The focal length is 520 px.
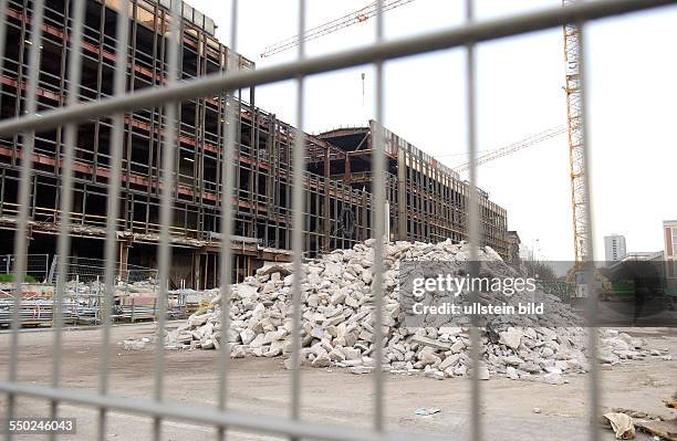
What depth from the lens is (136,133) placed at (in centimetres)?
2484

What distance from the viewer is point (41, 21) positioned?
2230mm

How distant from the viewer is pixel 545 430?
17.2 feet

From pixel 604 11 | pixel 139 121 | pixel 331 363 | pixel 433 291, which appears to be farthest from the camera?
pixel 139 121

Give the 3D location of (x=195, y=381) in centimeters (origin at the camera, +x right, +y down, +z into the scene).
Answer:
(-215, 242, 784)

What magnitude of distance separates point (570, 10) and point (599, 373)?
0.73m

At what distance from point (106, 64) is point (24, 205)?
80.4ft

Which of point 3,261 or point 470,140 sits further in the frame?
point 3,261

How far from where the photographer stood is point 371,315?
1053cm

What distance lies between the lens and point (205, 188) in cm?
2788

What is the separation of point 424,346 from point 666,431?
4900 mm

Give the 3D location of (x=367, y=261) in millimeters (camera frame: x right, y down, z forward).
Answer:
(784, 1095, 14008)

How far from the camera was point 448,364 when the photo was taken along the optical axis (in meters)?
8.89

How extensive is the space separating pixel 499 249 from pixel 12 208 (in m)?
24.8

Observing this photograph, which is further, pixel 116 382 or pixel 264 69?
pixel 116 382

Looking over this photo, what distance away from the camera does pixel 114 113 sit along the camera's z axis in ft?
5.67

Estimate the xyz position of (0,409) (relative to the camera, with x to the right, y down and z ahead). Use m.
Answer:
(-3.29, 1.84, 5.09)

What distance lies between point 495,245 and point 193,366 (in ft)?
26.6

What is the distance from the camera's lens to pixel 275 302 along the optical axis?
12836 millimetres

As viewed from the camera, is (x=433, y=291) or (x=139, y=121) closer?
(x=433, y=291)

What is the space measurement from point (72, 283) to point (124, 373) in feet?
31.1

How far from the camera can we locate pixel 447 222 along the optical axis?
269 cm

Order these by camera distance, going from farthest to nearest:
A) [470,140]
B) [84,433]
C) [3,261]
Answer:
1. [3,261]
2. [84,433]
3. [470,140]
